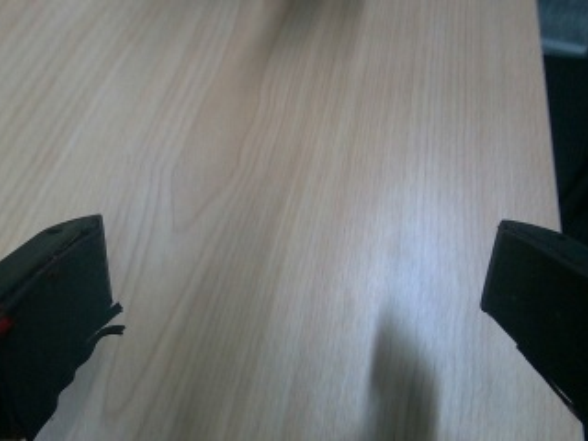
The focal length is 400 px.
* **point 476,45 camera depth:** 7.3 inches
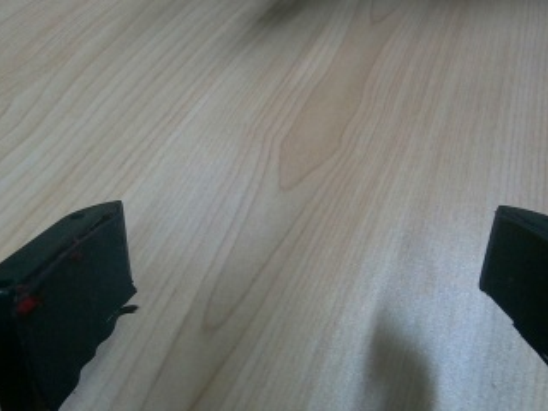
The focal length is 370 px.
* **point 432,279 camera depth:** 4.9 inches
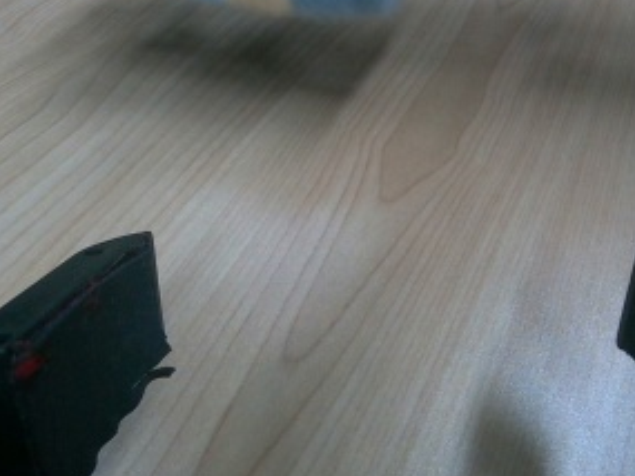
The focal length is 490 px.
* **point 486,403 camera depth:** 4.4 inches
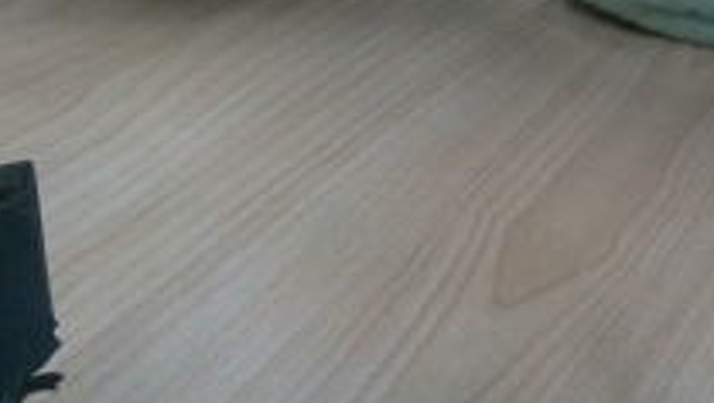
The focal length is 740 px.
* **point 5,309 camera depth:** 3.1 inches
